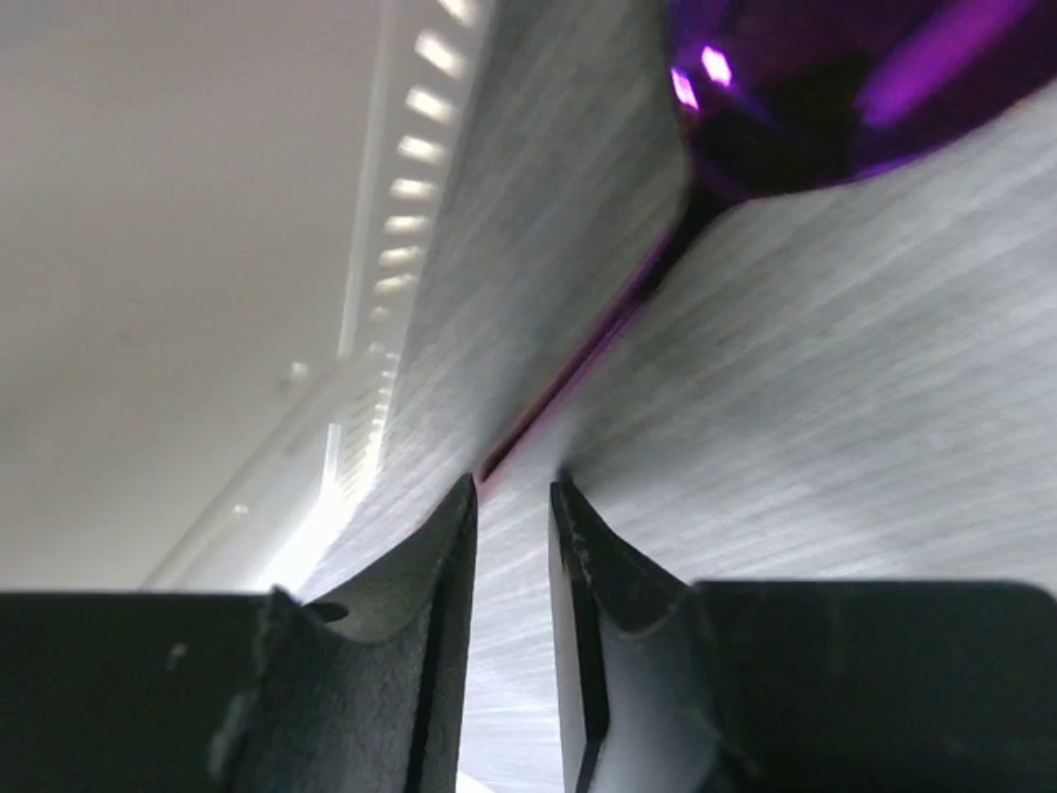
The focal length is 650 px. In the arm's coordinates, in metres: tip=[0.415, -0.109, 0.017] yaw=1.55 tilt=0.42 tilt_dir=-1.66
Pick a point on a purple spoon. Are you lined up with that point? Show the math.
Purple spoon: at (826, 83)
Where the gripper would land: (519, 472)
Error right in the image ≈ 0.037 m
Error up in the image ≈ 0.096 m
Image right, in the arm's axes = (cos(yaw), sin(yaw)) = (cos(1.55), sin(1.55)) = (0.021, 1.000)
Image up, in the arm's axes = (-sin(yaw), cos(yaw)) = (-1.000, 0.021)
Move = error right * image right + error up * image up = 0.037 * (0.021, 1.000) + 0.096 * (-1.000, 0.021) = (-0.095, 0.039) m
Target = tip + move = (0.415, -0.109) + (-0.095, 0.039) = (0.320, -0.070) m
Length of the move = sqrt((-0.095)^2 + 0.039^2) = 0.103 m
Lined up (within 0.02 m)? 0.103 >= 0.02, so no
